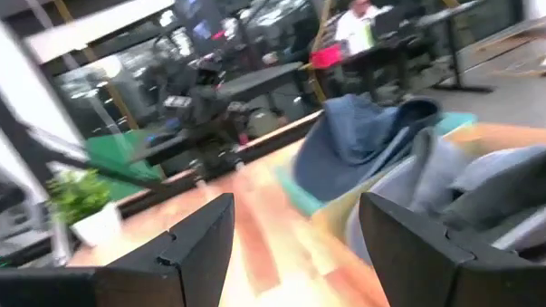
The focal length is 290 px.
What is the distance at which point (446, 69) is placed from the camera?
369.3 centimetres

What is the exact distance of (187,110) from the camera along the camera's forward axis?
0.57m

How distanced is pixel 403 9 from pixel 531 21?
10.500 feet

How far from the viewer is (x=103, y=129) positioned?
3502 millimetres

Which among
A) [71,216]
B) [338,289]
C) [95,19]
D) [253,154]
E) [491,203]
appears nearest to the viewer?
[491,203]

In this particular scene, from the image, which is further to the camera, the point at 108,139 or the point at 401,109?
the point at 108,139

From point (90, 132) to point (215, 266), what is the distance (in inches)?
158.44

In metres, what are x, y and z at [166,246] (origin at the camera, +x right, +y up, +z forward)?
(-0.024, -0.021, 0.065)

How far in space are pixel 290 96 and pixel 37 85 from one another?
9.203 feet

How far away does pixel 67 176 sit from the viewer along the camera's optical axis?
1.993ft

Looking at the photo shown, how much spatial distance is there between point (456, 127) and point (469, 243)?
1.235 feet

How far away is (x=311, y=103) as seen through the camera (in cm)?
380.3

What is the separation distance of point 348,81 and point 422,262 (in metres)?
3.72

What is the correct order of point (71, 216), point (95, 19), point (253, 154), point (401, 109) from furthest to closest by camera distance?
point (95, 19)
point (253, 154)
point (71, 216)
point (401, 109)

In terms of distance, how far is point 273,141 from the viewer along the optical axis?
817mm

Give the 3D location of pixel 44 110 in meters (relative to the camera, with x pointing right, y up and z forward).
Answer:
(-2.434, 0.454, 3.106)

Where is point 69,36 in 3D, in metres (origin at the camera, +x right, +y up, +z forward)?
(-2.164, 1.241, 3.092)

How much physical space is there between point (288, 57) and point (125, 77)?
6.701ft

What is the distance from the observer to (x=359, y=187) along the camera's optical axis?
13.30 inches

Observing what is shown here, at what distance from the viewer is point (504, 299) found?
0.05m

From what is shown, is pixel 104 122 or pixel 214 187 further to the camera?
pixel 104 122

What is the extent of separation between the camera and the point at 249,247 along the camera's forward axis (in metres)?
0.43
